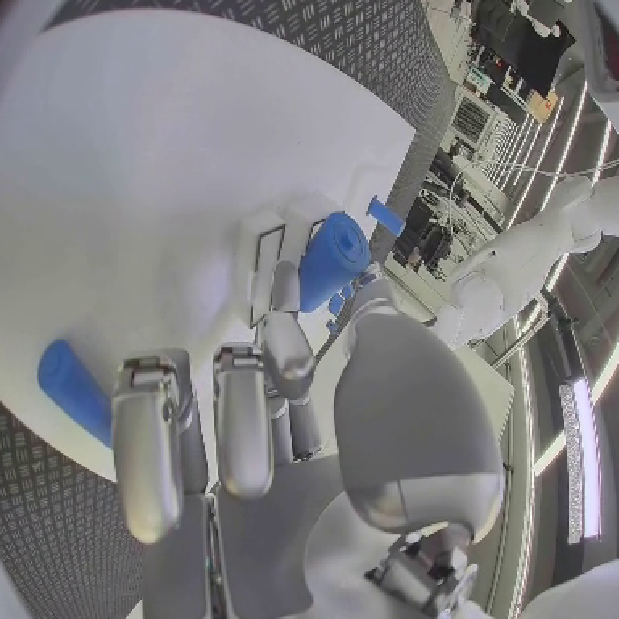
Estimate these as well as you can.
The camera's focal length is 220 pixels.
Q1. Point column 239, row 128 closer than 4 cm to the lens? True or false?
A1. false

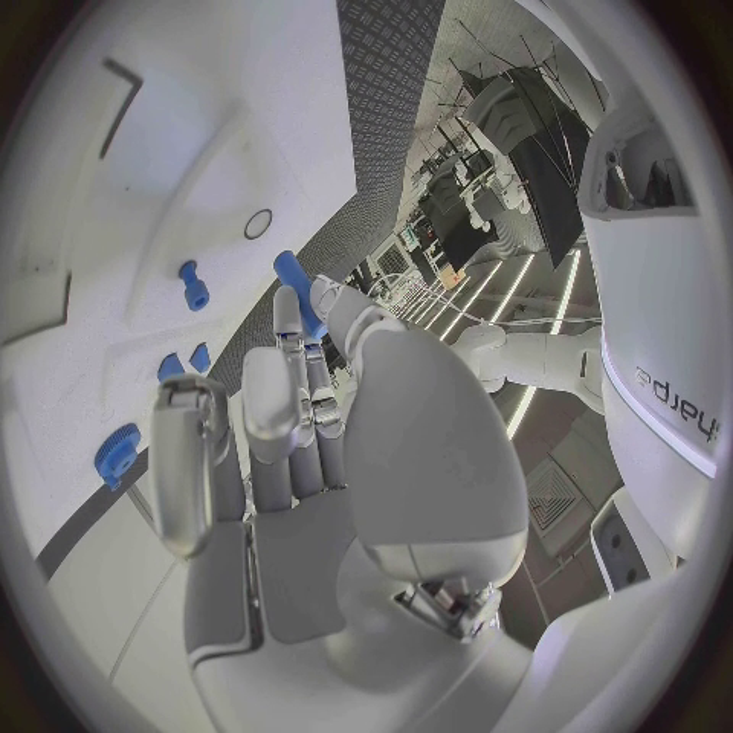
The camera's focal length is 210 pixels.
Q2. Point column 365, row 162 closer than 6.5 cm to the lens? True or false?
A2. false

